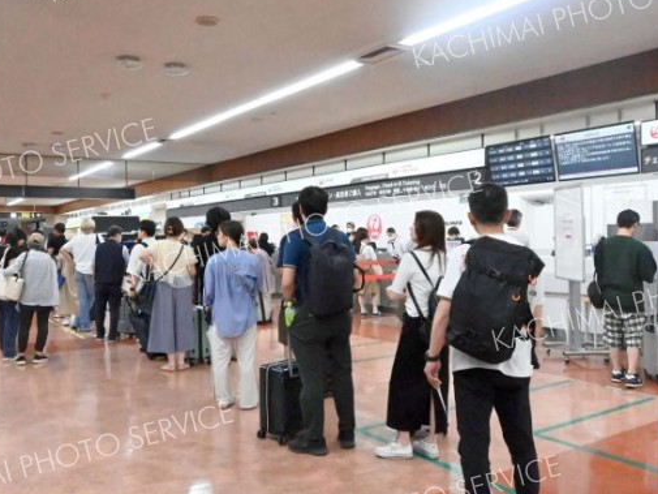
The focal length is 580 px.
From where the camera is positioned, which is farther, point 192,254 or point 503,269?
point 192,254

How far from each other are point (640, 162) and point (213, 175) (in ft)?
27.3

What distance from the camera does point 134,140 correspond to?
29.8 ft

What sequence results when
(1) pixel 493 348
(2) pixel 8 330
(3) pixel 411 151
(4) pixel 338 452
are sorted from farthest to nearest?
1. (3) pixel 411 151
2. (2) pixel 8 330
3. (4) pixel 338 452
4. (1) pixel 493 348

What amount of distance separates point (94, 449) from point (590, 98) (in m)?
5.50

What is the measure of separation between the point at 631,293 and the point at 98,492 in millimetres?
4244

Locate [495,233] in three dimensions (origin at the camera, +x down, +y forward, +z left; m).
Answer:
(-0.05, 2.27, -0.64)

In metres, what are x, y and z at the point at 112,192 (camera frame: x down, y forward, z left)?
(-1.10, 11.60, 4.34)

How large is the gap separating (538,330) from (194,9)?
10.3 ft

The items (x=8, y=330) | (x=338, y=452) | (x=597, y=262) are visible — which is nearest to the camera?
(x=338, y=452)

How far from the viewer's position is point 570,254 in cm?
611

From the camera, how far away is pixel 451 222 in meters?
9.23

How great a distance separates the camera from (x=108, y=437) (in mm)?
3744

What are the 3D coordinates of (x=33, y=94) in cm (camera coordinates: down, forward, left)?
(-163, 615, 316)

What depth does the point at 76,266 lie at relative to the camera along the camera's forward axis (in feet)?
25.0

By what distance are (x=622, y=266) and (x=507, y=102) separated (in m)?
2.64

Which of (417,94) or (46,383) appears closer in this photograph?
(46,383)

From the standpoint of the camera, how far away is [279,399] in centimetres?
357

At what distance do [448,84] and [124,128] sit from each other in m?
4.54

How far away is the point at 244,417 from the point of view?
4.13 m

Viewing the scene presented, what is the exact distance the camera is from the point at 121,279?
22.6 ft

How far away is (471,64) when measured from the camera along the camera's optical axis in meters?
5.70

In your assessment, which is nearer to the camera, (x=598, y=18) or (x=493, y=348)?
(x=493, y=348)
